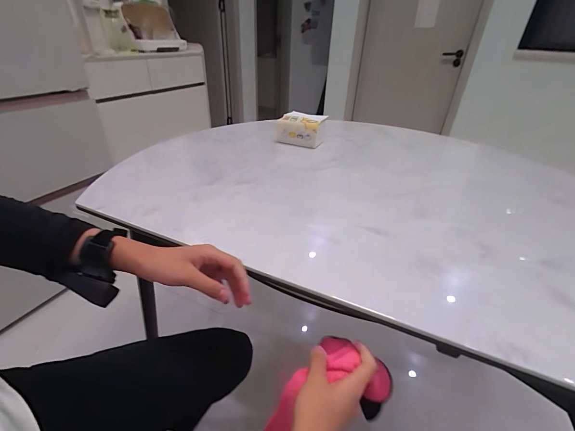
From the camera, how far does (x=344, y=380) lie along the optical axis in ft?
1.164

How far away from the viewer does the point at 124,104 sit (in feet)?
5.484

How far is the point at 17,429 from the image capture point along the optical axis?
374 millimetres

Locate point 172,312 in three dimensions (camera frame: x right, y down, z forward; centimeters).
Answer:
(-51.7, 43.7, 131.2)

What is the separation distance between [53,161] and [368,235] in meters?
1.582

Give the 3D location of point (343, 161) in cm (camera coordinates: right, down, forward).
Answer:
(16.3, -15.6, 85.0)

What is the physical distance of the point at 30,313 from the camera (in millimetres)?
849

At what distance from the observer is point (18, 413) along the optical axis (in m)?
0.386

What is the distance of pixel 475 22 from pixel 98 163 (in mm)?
2714

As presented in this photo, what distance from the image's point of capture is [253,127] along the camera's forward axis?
111.6cm

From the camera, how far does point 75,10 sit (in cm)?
134.5

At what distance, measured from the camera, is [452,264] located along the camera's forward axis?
46.4 cm

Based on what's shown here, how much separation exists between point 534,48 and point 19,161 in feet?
10.488

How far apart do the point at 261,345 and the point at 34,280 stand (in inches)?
32.61

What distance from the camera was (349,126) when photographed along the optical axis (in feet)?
3.979

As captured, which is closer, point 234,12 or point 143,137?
point 143,137

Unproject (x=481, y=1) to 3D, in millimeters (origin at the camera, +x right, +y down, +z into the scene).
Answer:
(1369, -1515, 2065)

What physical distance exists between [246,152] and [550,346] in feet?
2.603

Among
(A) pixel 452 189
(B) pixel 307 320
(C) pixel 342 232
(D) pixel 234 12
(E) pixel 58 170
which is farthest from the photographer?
(D) pixel 234 12

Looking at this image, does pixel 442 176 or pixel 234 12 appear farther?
pixel 234 12

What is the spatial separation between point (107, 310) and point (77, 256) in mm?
632

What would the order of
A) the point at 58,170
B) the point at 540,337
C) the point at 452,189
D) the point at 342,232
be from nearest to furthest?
the point at 540,337, the point at 342,232, the point at 452,189, the point at 58,170

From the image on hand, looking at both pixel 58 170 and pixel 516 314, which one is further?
pixel 58 170
